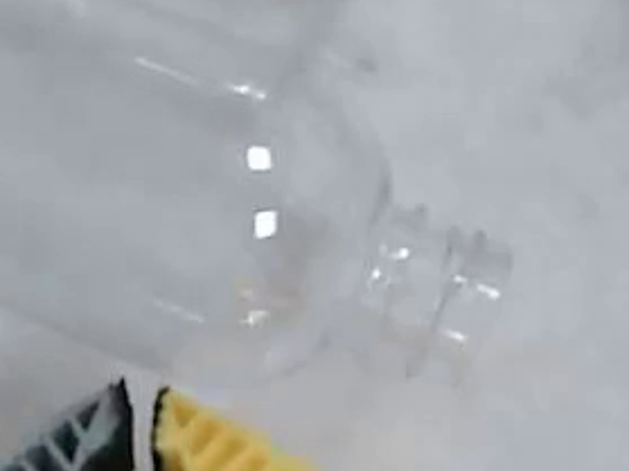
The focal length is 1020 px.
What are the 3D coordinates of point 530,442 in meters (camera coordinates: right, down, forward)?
(0.028, 0.027, 0.139)

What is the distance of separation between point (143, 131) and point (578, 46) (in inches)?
2.42

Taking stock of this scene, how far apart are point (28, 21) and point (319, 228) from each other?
0.173 feet

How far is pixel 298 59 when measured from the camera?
14.6 centimetres

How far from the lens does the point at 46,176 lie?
0.143m

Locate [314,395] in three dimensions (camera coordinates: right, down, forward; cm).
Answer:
(0.0, 2.2, 13.9)

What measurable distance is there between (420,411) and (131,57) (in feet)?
0.211

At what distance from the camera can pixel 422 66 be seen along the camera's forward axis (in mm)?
146

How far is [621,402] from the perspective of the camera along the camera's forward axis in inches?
5.49

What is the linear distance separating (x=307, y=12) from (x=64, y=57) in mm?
36

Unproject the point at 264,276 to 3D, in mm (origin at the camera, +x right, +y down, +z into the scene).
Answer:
(-7, 6, 141)

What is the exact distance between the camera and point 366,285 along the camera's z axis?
0.462ft

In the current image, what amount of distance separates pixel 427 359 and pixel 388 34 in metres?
0.046

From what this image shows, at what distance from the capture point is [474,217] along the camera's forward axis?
14.3 centimetres

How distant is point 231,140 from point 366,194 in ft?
0.067

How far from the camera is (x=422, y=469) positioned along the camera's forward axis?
13.8 cm

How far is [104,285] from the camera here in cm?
14.1

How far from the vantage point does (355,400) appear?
0.456ft
